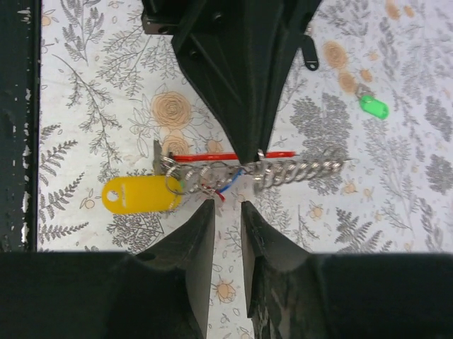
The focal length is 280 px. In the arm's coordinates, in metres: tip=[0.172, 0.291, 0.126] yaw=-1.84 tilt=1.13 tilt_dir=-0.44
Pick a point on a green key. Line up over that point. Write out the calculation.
Green key: at (370, 105)
Going straight down, the gripper lands at: (186, 220)
Offset right in the image ≈ 0.237 m
Offset up in the image ≈ 0.153 m
Image right, in the arm's axes = (cos(yaw), sin(yaw)) = (cos(-1.84), sin(-1.84)) = (-0.266, -0.964)
Image up, in the arm's axes = (-sin(yaw), cos(yaw)) = (0.964, -0.266)
Move = offset right × image right + offset up × image up = 0.237 × (-0.266, -0.964) + 0.153 × (0.964, -0.266) = (0.084, -0.269) m
New position = tip + move = (0.172, 0.291) + (0.084, -0.269) = (0.256, 0.022) m
Length of the move = √(0.084² + (-0.269)²) = 0.282 m
Lined up before the move (within 0.02 m)? 0.282 ≥ 0.02, so no
